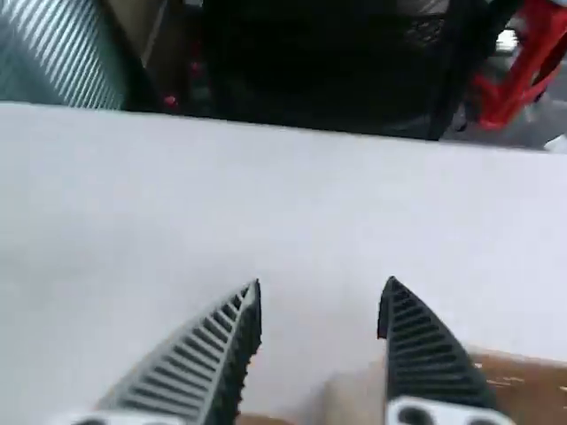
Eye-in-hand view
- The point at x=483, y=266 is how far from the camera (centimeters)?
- It's 34.7 cm away.
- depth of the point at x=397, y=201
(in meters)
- The depth is 0.375 m.
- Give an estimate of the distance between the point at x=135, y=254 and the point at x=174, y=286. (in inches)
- 1.7 in
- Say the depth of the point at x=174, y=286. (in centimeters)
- Its depth is about 32.1 cm.
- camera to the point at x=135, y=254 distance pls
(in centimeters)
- About 33.3 cm from the camera.
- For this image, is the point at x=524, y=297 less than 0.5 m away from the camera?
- yes
